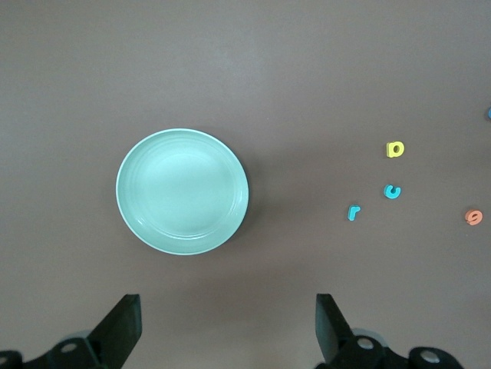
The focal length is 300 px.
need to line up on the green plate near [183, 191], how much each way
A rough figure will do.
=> left 9 centimetres / up 3 centimetres
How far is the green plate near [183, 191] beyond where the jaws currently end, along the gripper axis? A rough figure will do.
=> about 31 centimetres
